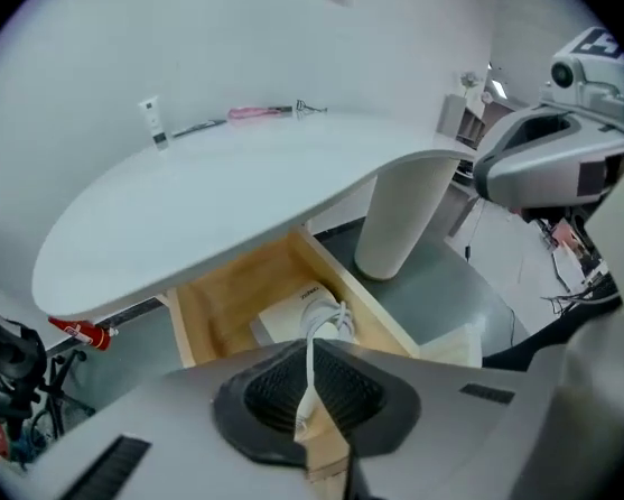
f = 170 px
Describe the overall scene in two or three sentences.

A curved white tabletop with a few small items along its back edge stands against a pale wall. Beneath it is an open, light wooden compartment with a white box and a coiled white cable inside. Part of a white and grey robot is visible on the right, with a cluttered floor area behind it.

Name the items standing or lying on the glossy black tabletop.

The tabletop is white, not black, and it holds a white tube, a pink item and a few other small things near the wall.

How far from the camera would you say pixel (248, 218) is?

~8.0 cm.

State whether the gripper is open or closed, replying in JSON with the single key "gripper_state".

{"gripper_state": "open"}

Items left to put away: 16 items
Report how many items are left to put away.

There are 16 items left to put away.

